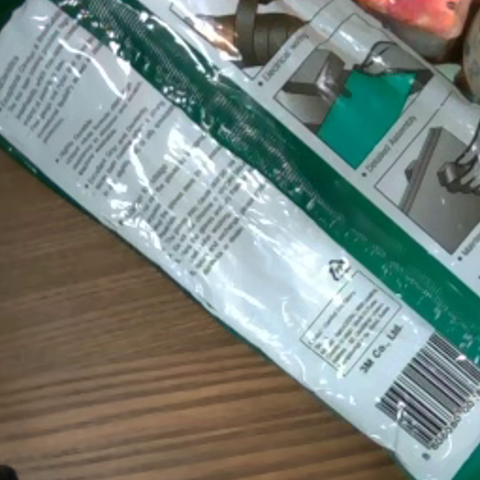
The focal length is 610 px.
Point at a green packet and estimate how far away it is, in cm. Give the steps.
Pixel: (416, 258)
Endpoints: (176, 280), (384, 30)
Apparent size = √((384 - 176)² + (280 - 30)²) = 325 px
Actual size ≈ 11.9 cm
Depth = focal length · actual size / apparent size = 610 · 11.9 / 325 = 22.3 cm
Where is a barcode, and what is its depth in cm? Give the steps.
Pixel: (432, 394)
Endpoints: (403, 430), (464, 355)
Apparent size = √((464 - 403)² + (430 - 355)²) = 97 px
Actual size ≈ 3.6 cm
Depth = focal length · actual size / apparent size = 610 · 3.6 / 97 = 22.6 cm
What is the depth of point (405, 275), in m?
0.224
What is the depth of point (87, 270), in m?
0.248
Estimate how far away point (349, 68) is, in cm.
21.6
